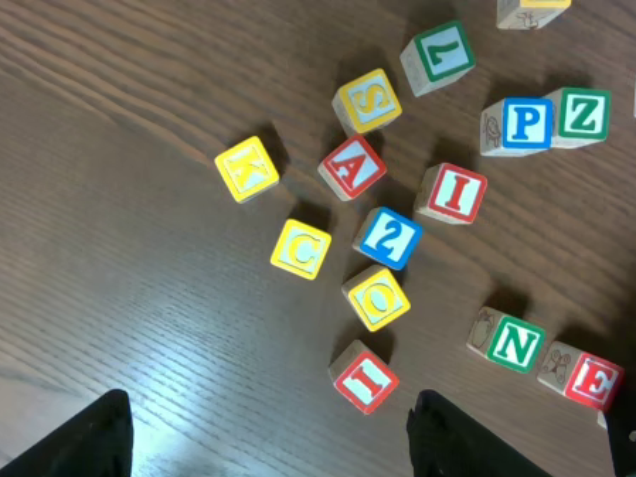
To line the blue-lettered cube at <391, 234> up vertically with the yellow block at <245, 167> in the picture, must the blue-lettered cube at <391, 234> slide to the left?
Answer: Yes.
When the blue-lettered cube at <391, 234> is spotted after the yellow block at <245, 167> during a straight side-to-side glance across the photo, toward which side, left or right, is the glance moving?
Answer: Right.
